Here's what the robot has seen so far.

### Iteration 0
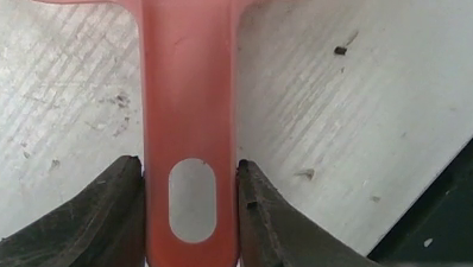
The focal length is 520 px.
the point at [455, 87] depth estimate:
7.1 inches

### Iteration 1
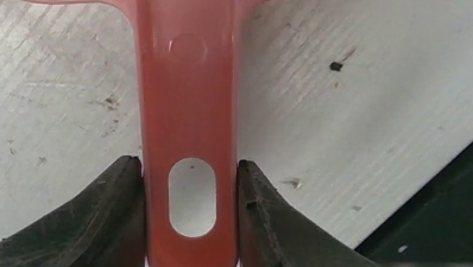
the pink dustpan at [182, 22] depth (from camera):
4.8 inches
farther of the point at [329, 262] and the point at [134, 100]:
the point at [134, 100]
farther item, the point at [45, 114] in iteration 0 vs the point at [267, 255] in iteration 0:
the point at [45, 114] in iteration 0

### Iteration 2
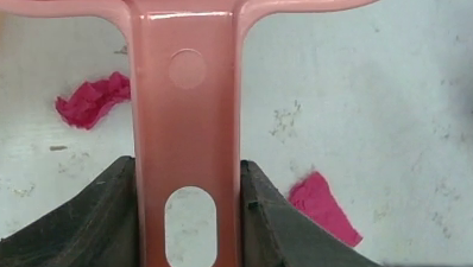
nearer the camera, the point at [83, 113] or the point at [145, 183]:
the point at [145, 183]
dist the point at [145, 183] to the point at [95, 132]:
11.5 inches
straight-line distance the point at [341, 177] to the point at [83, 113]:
9.2 inches
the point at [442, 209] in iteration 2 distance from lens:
20.0 inches
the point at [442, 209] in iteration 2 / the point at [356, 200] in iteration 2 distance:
3.7 inches
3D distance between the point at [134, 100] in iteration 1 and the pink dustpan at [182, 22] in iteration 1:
2.3 inches
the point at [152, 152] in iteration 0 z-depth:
5.4 inches
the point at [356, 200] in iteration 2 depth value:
18.8 inches
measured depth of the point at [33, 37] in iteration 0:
6.7 inches
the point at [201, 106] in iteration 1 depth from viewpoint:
5.0 inches
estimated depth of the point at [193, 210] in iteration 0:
5.4 inches
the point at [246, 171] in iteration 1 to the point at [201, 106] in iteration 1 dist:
0.8 inches
